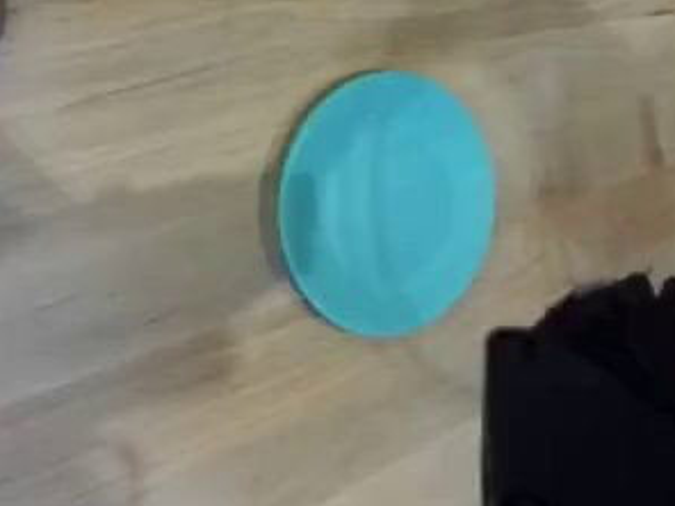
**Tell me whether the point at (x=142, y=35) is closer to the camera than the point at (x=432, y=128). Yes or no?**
Yes

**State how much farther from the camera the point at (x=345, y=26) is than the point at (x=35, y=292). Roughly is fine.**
I'd say 5 cm.

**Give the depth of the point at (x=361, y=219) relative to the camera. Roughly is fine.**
That's 35 cm.

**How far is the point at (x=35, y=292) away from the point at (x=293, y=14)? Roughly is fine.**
~14 cm

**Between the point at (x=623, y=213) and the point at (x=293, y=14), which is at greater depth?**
Looks like the point at (x=623, y=213).

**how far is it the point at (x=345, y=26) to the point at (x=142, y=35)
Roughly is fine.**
I get 8 cm.

